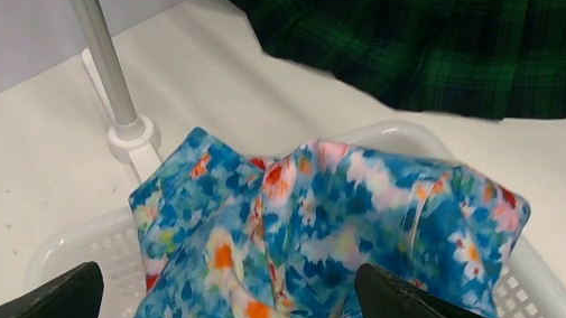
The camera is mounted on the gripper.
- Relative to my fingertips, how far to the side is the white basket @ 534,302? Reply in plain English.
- Measured sideways from the fingers, the position of the white basket @ 534,302 is 19.4 cm right.
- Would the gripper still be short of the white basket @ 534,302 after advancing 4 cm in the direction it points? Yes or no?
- yes
